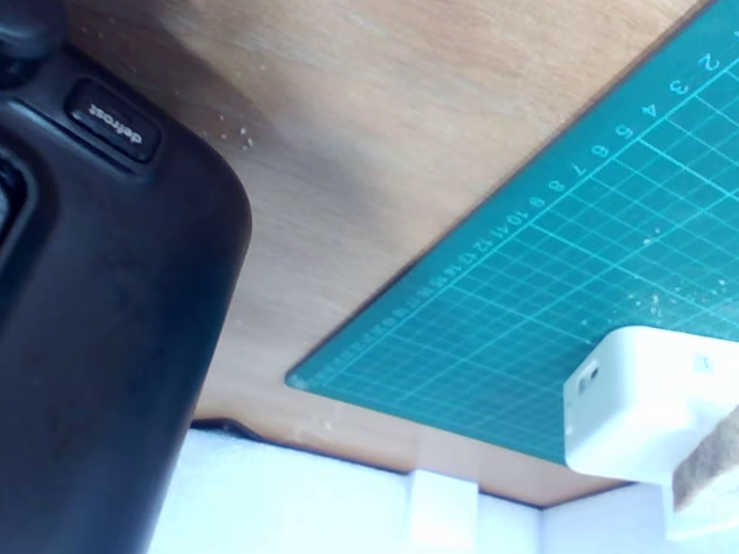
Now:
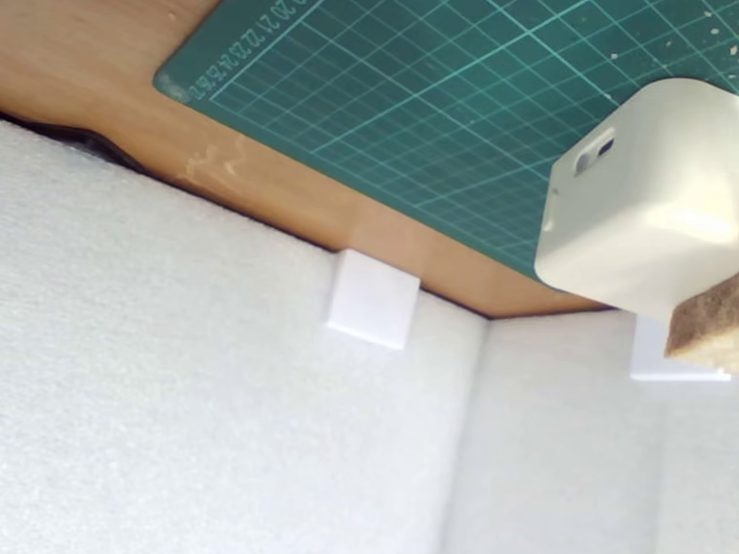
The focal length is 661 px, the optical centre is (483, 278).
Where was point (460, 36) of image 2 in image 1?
[489, 326]
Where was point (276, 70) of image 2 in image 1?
[371, 360]
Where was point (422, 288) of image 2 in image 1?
[480, 492]
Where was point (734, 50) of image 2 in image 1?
[653, 310]
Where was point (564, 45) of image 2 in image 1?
[553, 321]
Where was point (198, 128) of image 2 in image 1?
[309, 402]
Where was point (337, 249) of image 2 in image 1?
[407, 471]
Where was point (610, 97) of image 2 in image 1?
[589, 341]
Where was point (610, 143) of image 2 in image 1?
[596, 369]
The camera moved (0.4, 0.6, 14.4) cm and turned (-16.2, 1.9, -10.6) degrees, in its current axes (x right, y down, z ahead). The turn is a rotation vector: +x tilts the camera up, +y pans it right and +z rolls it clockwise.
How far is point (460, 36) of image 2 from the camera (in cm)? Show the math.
Match in image 1: (489, 326)
Lens distortion: small
Corrected for the turn = (489, 326) rotated by (16.2, -1.9, 10.6) degrees = (475, 136)
Parallax in y = 136 - 36 = 100 px
Pixels from centre = 136 - 278 = -142 px
Depth = (focal length × move down - pixels from centre × move ahead) / parallax = (661 × 0.6 - (-142) × 14.4) / 100 = (396.6 - (-2044.8)) / 100 = 2441.4 / 100 = 24.4 cm
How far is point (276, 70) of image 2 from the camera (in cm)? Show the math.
Match in image 1: (371, 360)
Lens distortion: small
Corrected for the turn = (371, 360) rotated by (16.2, -1.9, 10.6) degrees = (351, 148)
Parallax in y = 148 - 70 = 78 px
Pixels from centre = 148 - 278 = -130 px
Depth = (focal length × move down - pixels from centre × move ahead) / parallax = (661 × 0.6 - (-130) × 14.4) / 78 = (396.6 - (-1872)) / 78 = 2268.6 / 78 = 29.1 cm
